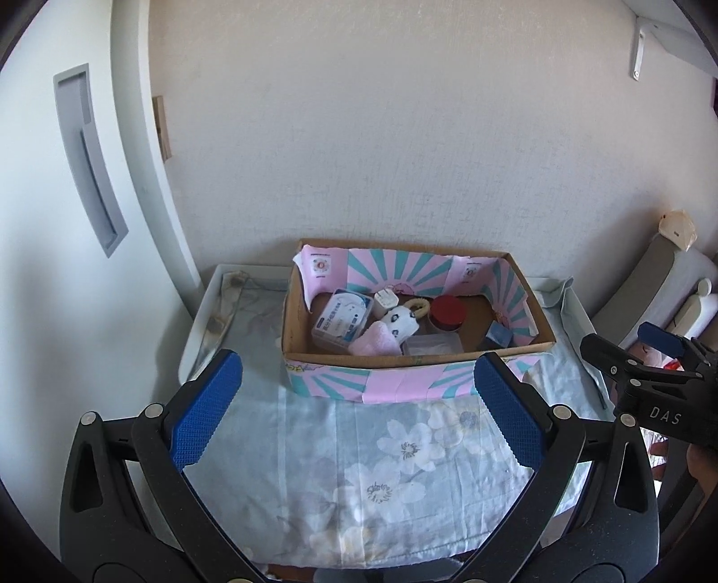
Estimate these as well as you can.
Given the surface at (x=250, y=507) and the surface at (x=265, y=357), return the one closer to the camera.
The surface at (x=250, y=507)
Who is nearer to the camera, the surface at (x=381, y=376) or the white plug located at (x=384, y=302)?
The surface at (x=381, y=376)
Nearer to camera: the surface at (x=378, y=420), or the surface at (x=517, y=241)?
The surface at (x=378, y=420)
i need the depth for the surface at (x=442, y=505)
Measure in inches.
Roughly 9.9in
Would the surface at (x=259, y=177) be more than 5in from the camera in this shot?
Yes
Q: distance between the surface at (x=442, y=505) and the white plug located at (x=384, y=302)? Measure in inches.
Roughly 11.5in
